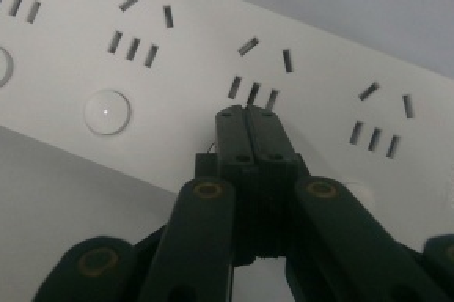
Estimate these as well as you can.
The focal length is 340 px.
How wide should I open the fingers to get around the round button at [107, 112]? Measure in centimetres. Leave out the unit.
1.4
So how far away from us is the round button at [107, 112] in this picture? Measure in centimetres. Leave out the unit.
11.0
